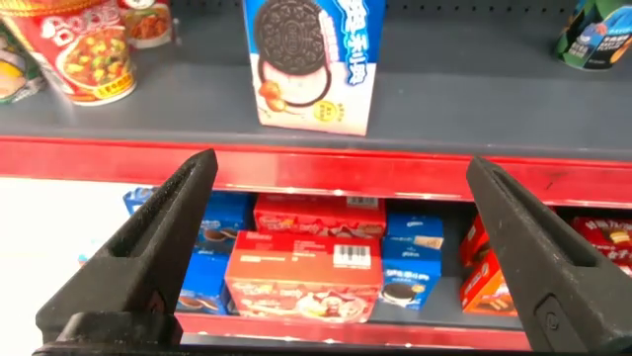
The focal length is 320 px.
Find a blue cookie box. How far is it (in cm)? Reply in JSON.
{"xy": [411, 261], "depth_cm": 53.4}
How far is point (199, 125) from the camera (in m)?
0.296
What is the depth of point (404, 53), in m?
0.379
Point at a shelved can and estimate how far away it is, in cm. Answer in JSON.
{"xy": [69, 31], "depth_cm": 27.2}
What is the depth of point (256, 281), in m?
0.486
